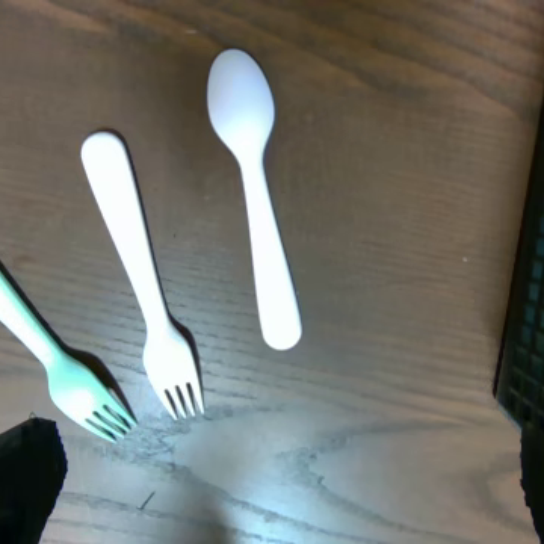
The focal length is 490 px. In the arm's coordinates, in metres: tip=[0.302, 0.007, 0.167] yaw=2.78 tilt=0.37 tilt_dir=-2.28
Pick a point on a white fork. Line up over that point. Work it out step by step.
White fork: pixel (168, 355)
Spot straight below the gripper: (242, 297)
Gap right in the image ~ -0.041 m
Gap up in the image ~ -0.031 m
Image right, in the arm's axes = (cos(yaw), sin(yaw)) = (cos(2.78), sin(2.78)) = (-0.935, 0.354)
Image up, in the arm's axes = (-sin(yaw), cos(yaw)) = (-0.354, -0.935)
Move = gap right * image right + gap up * image up = -0.041 * (-0.935, 0.354) + (-0.031) * (-0.354, -0.935) = (0.049, 0.014) m
New position = tip + move = (0.302, 0.007) + (0.049, 0.014) = (0.351, 0.021) m
Length of the move = sqrt(0.049**2 + 0.014**2) = 0.051 m
Lined up before moving (within 0.02 m)? 0.051 >= 0.02, so no
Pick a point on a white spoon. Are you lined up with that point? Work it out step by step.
White spoon: pixel (239, 91)
Spot straight below the gripper: (242, 297)
Gap right in the image ~ -0.001 m
Gap up in the image ~ 0.108 m
Image right, in the arm's axes = (cos(yaw), sin(yaw)) = (cos(2.78), sin(2.78)) = (-0.935, 0.354)
Image up, in the arm's axes = (-sin(yaw), cos(yaw)) = (-0.354, -0.935)
Move = gap right * image right + gap up * image up = -0.001 * (-0.935, 0.354) + 0.108 * (-0.354, -0.935) = (-0.037, -0.101) m
New position = tip + move = (0.302, 0.007) + (-0.037, -0.101) = (0.265, -0.094) m
Length of the move = sqrt((-0.037)**2 + (-0.101)**2) = 0.108 m
Lined up (within 0.02 m)? 0.108 >= 0.02, so no
